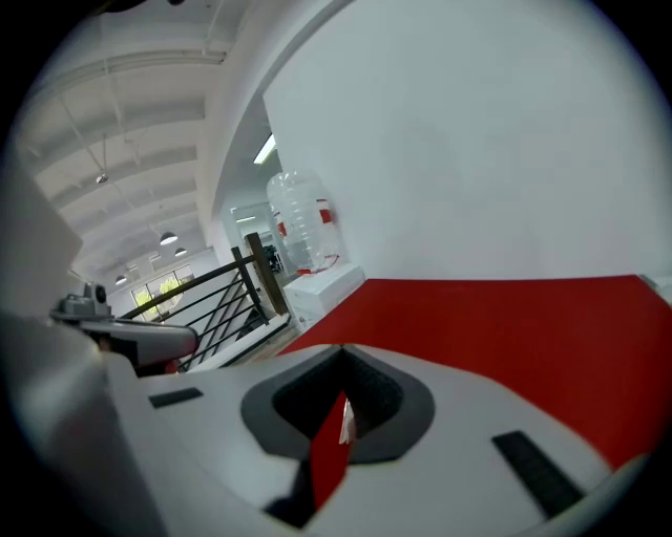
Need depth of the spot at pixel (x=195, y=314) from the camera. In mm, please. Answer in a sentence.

The spot at pixel (x=195, y=314) lies at roughly 1969 mm from the camera.

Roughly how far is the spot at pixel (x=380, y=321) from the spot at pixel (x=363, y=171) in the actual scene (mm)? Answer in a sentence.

The 3D distance between the spot at pixel (x=380, y=321) and the spot at pixel (x=363, y=171) comes to 555 mm.

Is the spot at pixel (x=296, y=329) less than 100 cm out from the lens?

no

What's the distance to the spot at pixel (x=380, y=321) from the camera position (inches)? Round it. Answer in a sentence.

Seen from the camera, the spot at pixel (x=380, y=321) lies at a depth of 18 in.

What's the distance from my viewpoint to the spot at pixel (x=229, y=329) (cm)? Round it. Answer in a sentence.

The distance between the lens and the spot at pixel (x=229, y=329) is 255 cm.

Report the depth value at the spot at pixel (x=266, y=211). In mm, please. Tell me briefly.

The spot at pixel (x=266, y=211) sits 4497 mm from the camera.

